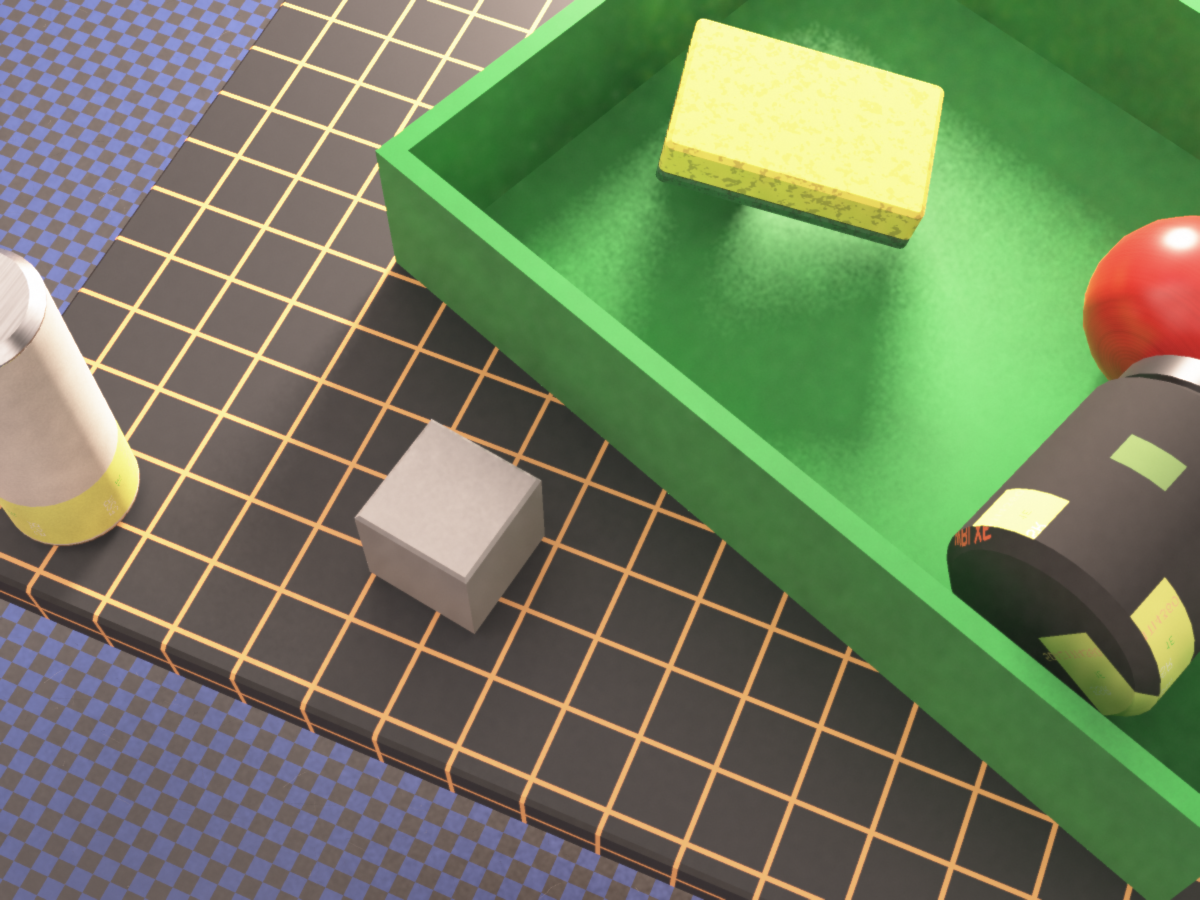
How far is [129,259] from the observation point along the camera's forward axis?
2.302 ft

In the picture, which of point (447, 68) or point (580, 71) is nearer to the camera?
point (580, 71)

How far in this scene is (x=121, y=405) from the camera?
0.666 m

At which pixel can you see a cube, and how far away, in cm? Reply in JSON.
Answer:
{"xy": [452, 525], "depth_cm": 58.5}

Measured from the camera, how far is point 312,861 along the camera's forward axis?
48.07 inches

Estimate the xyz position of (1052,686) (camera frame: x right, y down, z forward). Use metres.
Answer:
(0.149, 0.078, 0.529)

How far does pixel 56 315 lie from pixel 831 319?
1.035 feet

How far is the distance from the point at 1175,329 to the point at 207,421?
0.385 m

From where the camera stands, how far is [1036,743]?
55.2 centimetres

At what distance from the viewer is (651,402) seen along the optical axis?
60.0cm

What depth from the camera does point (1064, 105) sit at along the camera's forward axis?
2.434ft

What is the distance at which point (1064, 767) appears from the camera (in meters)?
0.548

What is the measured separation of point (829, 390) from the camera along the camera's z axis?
667 mm

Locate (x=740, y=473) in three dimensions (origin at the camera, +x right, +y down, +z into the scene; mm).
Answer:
(51, 9, 584)

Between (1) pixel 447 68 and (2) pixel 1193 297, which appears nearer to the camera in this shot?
(2) pixel 1193 297

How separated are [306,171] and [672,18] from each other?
0.180 m

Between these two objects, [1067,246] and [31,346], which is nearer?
[31,346]

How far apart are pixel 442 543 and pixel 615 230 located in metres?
0.192
